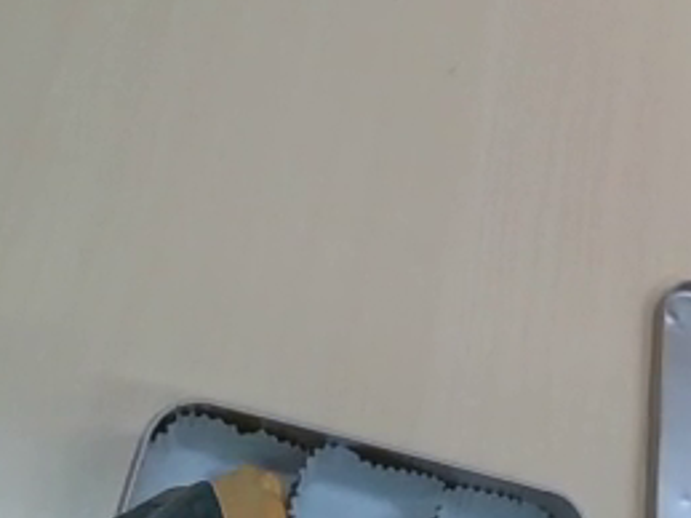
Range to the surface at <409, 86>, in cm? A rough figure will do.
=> Approx. 55 centimeters.
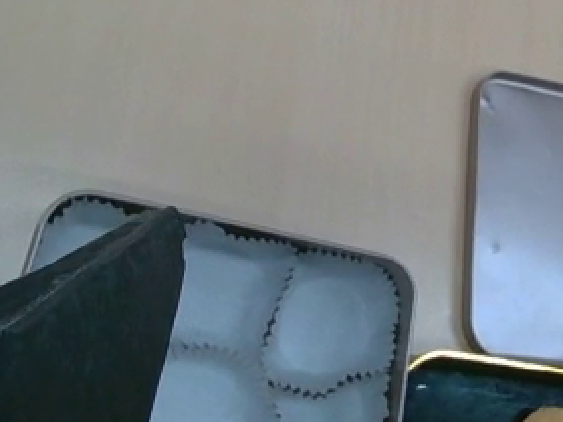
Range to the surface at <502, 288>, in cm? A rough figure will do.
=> Approx. 46 centimeters.
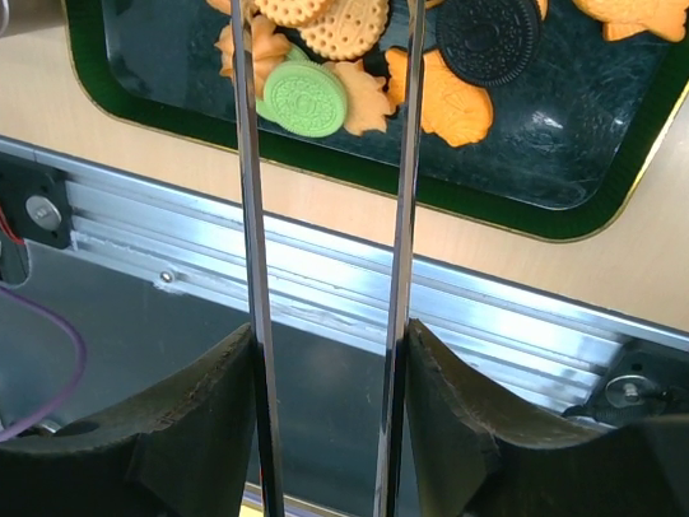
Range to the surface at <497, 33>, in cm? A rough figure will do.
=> Approx. 21 centimeters.
